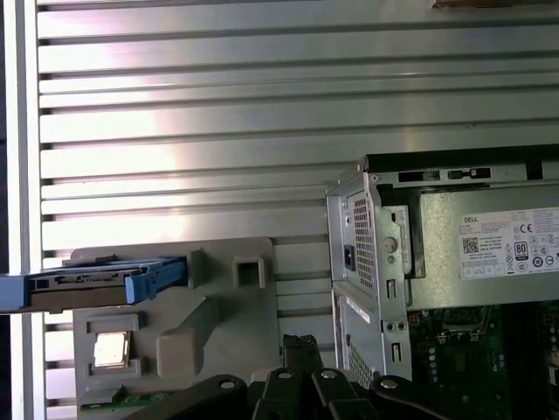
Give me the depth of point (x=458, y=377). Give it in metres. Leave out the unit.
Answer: 0.359
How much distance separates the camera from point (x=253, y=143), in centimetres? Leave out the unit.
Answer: 38.6
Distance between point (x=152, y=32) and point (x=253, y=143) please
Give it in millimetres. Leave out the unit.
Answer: 173
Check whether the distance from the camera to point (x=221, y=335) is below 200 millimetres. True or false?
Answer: False
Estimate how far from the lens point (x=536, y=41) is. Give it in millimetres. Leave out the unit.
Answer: 398
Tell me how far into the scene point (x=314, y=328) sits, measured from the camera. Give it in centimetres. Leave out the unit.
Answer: 37.6
